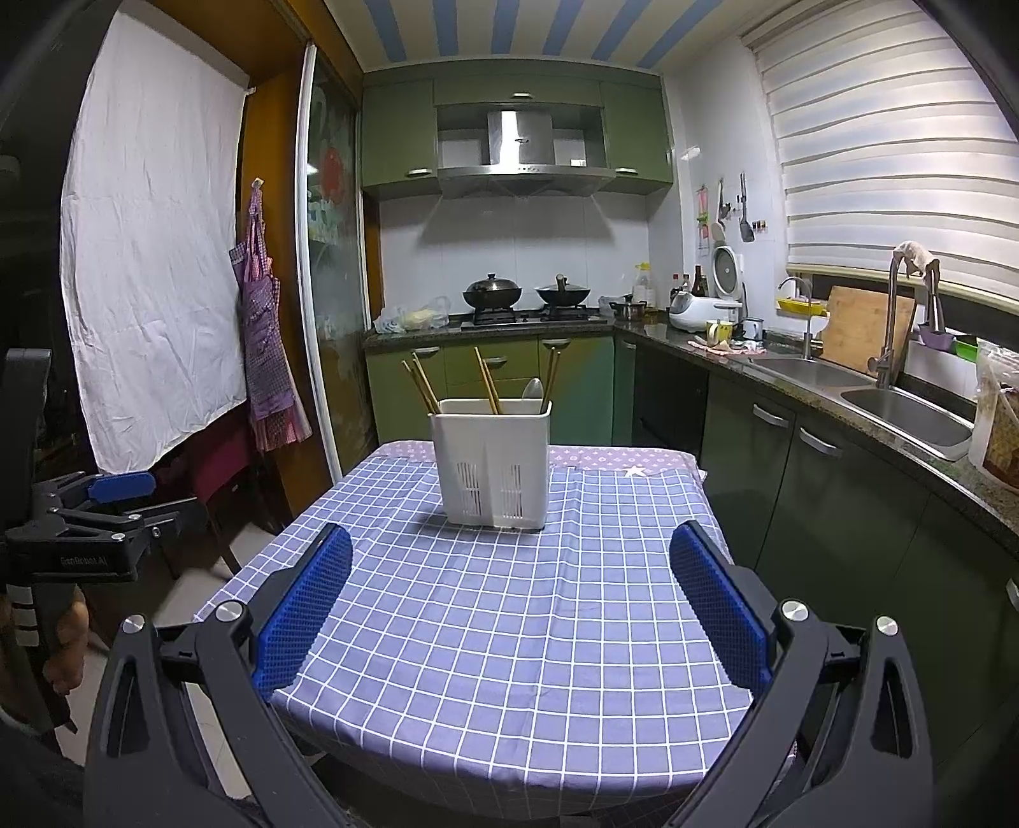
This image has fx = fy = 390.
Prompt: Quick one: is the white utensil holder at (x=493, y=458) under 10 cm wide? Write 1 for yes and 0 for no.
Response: 0

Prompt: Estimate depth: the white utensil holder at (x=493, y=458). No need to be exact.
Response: 47 cm.

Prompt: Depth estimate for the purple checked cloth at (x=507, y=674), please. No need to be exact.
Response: 29 cm.

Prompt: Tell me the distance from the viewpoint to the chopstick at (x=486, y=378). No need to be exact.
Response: 51 cm.

